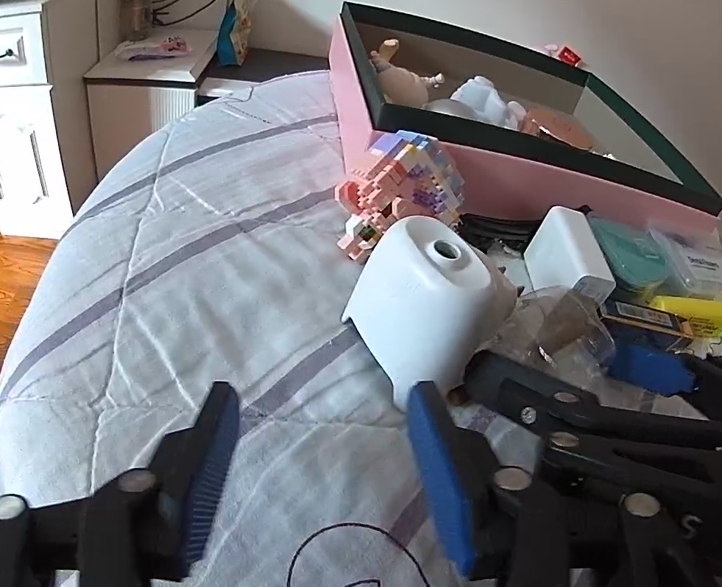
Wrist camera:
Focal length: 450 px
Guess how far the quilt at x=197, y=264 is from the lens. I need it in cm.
17.4 centimeters.
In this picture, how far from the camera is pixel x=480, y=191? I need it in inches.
About 9.0 inches.
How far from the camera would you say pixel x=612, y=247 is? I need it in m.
0.216 meters or so.
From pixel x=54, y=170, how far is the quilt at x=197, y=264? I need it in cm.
101.5 centimeters or so.
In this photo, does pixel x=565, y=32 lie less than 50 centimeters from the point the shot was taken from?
no
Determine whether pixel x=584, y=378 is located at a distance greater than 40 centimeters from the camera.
no
